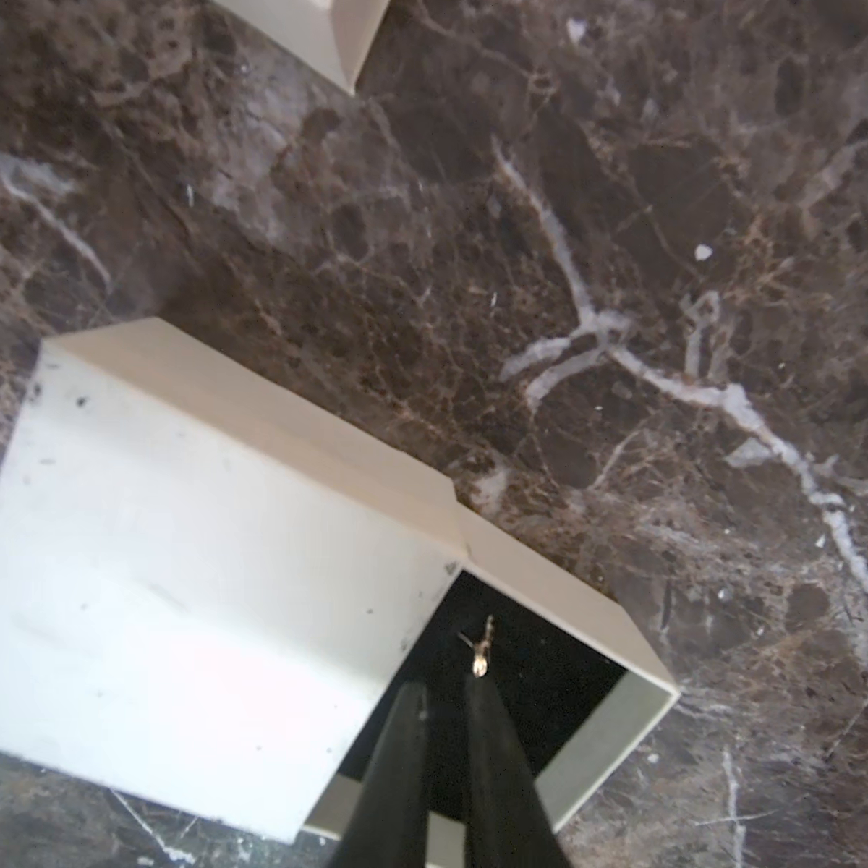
Query: left or right to line up w/ the jewelry box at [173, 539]? Answer in a sentence.
Result: Relative to the end effector, the jewelry box falls on the left.
Query: From what the wrist cam shows, up or down to be dead-on the jewelry box? Answer in a sentence.
Result: In the camera picture, the vertical way to aim at the jewelry box is up.
